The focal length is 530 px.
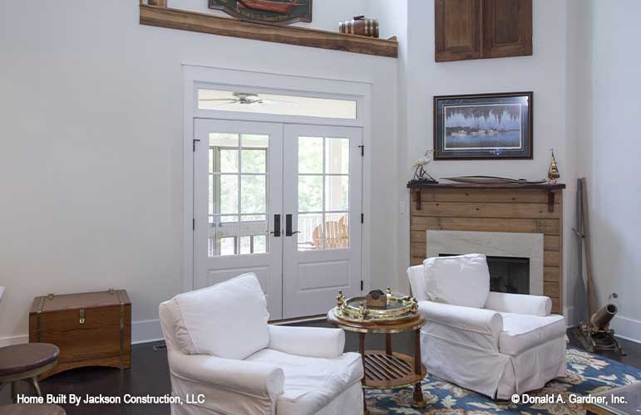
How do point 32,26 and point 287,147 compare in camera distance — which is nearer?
point 32,26

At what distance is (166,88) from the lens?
459cm

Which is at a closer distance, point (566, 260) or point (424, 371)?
point (424, 371)

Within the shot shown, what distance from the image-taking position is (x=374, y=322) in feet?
9.87

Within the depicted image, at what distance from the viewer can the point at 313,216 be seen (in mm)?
5301

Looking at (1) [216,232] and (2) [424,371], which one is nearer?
(2) [424,371]

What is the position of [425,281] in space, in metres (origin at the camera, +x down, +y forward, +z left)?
(0.53, 3.83, -0.75)

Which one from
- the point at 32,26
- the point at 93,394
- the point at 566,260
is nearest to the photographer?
the point at 93,394

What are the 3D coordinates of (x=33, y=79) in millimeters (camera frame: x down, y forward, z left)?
(-994, 4133, 2220)

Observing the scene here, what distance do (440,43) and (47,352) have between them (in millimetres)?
4275

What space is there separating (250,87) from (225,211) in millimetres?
1168

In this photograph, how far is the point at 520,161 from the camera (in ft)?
16.4

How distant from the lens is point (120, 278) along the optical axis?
4.45 m

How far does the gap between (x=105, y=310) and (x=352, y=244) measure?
2.53m

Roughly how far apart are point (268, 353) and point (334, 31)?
161 inches

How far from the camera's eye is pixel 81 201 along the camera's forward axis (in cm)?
431

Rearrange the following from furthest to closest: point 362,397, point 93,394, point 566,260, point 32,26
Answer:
point 566,260 > point 32,26 > point 93,394 > point 362,397

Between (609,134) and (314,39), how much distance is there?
2833 millimetres

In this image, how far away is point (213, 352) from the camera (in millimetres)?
2582

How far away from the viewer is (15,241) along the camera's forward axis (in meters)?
4.10

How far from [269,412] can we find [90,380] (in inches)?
75.7

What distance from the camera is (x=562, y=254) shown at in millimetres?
4809

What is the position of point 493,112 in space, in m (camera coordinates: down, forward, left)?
(-0.90, 5.07, -1.64)
